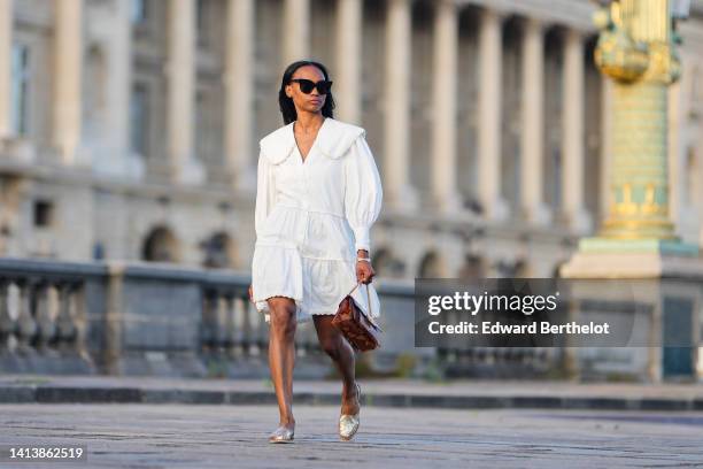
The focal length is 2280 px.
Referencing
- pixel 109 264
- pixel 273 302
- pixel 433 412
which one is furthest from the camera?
pixel 109 264

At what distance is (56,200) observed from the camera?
67.0 metres

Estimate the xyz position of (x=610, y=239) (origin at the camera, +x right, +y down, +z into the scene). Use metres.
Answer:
(3.35, 0.07, 29.53)

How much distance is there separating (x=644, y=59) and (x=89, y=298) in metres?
8.91

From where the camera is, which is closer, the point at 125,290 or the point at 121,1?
the point at 125,290

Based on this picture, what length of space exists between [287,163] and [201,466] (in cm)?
283

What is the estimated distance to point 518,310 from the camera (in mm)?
28438

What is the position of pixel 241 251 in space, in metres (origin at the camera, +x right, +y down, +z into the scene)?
(-3.66, 0.56, 76.19)

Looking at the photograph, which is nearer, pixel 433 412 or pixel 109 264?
pixel 433 412

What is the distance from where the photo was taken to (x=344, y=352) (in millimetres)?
12984

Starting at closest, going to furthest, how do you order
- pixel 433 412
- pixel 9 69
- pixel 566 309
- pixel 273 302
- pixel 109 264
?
pixel 273 302
pixel 433 412
pixel 109 264
pixel 566 309
pixel 9 69

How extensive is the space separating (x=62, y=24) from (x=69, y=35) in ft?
1.36

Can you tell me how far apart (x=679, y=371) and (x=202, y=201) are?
151 feet

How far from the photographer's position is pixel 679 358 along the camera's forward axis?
3006 cm

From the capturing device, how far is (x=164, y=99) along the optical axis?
76.4 meters

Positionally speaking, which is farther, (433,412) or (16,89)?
(16,89)

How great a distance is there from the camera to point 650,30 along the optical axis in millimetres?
29781

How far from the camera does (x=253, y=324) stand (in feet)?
92.2

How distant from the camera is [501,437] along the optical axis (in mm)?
14609

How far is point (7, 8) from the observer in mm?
66500

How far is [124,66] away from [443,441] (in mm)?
59165

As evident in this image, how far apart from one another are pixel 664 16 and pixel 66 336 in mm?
9592

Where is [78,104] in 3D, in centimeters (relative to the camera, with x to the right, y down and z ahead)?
(-825, -394, 6900)
